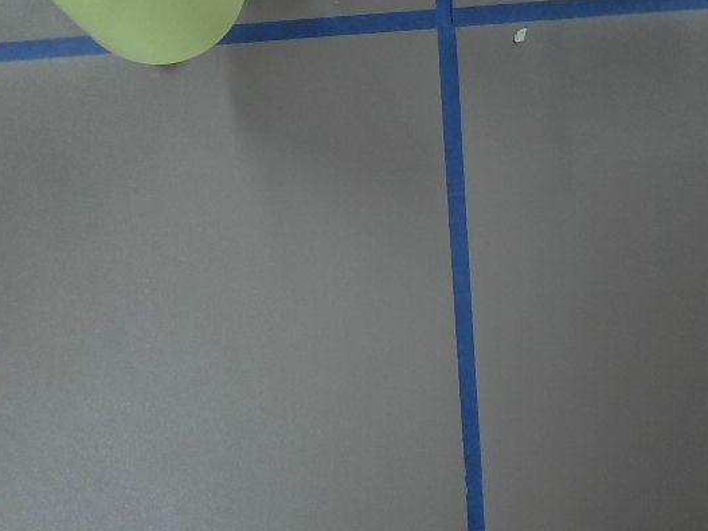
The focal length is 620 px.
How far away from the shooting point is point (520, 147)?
33.9cm

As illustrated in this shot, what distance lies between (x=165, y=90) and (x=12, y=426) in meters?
0.21

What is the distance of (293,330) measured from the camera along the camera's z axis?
35.5 centimetres

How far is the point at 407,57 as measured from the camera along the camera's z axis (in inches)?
13.14

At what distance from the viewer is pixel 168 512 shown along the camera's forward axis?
0.37m

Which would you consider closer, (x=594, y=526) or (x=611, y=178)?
(x=611, y=178)

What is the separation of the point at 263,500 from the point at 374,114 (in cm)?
23.0

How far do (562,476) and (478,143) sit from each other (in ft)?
0.65

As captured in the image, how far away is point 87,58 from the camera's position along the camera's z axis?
33.7 centimetres

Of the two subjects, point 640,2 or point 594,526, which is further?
point 594,526

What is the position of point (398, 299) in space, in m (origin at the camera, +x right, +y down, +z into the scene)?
(0.025, 0.019, 0.351)

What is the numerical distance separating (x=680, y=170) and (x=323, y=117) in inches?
7.82

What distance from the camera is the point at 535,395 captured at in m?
0.36

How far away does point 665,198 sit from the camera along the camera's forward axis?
34.1 centimetres

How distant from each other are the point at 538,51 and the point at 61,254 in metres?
0.28

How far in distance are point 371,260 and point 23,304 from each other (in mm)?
196

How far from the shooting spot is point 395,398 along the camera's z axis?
0.36 m

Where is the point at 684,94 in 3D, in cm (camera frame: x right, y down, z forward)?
(18.0, -9.3, 33.3)

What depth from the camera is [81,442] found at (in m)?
0.37

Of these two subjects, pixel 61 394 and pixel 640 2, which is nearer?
pixel 640 2

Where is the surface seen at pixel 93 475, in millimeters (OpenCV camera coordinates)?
(-151, 122, 368)
